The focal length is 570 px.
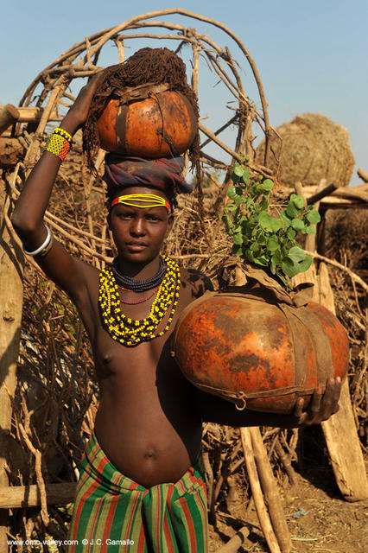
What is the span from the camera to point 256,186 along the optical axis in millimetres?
1989

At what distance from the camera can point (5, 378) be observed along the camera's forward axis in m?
3.15

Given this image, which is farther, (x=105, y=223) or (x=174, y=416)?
(x=105, y=223)

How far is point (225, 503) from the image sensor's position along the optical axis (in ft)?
16.1

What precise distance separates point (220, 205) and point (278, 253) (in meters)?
2.21

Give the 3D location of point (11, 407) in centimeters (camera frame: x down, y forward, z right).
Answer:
(73, 320, -96)

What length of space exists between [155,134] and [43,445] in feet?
6.96

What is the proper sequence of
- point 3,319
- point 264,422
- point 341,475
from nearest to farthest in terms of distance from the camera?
point 264,422
point 3,319
point 341,475

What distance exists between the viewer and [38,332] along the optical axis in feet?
12.8

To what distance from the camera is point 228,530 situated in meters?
4.48

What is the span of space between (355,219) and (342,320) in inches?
87.1

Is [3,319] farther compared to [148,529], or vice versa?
[3,319]

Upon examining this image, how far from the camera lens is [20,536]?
350 cm

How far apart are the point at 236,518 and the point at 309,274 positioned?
7.64 ft

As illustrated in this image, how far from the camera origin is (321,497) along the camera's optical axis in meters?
5.22

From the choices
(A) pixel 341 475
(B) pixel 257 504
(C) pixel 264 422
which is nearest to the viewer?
(C) pixel 264 422

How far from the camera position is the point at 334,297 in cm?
603

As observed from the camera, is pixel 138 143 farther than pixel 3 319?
No

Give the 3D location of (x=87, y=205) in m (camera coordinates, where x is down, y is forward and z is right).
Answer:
(-0.45, 3.66, -0.61)

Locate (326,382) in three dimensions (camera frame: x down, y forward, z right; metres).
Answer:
(0.34, 1.85, 0.46)

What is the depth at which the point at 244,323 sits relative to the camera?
1.82m

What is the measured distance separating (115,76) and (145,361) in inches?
42.8

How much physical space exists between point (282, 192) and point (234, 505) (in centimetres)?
277
